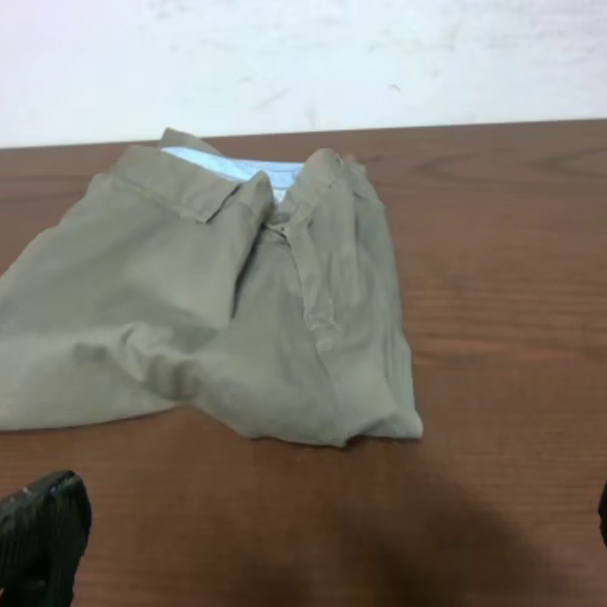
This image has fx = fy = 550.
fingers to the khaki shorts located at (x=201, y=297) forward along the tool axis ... 23 centimeters
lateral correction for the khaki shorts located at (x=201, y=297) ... left
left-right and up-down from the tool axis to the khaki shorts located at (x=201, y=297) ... 9 centimeters left / 7 centimeters down
